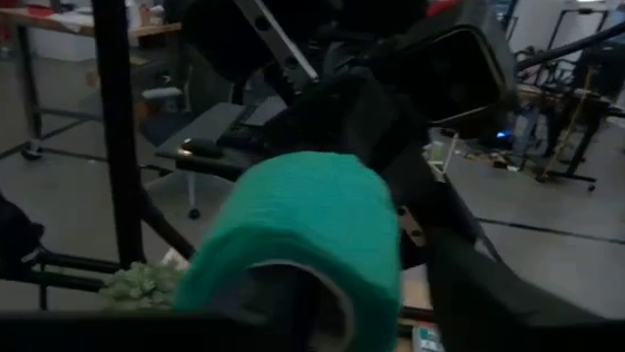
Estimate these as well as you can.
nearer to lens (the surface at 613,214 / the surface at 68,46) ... the surface at 613,214
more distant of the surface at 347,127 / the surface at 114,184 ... the surface at 114,184
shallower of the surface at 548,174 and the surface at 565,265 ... the surface at 565,265
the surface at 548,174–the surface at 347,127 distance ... 4.44 metres
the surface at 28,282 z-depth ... 0.77 metres
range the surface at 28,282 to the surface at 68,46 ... 3.94 metres
